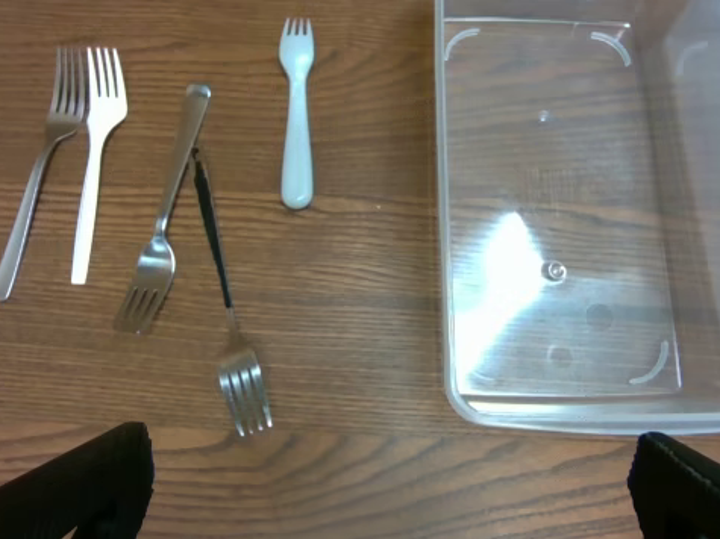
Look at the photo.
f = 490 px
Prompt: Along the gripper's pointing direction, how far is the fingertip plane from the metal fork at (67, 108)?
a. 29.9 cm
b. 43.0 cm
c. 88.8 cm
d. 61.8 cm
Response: a

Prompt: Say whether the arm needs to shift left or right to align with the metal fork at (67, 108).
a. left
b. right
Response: a

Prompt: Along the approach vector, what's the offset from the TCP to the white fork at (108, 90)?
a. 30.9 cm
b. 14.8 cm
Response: a

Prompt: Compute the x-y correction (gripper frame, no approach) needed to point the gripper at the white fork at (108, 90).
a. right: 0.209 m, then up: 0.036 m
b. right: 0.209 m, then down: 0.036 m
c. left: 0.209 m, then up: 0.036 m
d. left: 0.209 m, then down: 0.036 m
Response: c

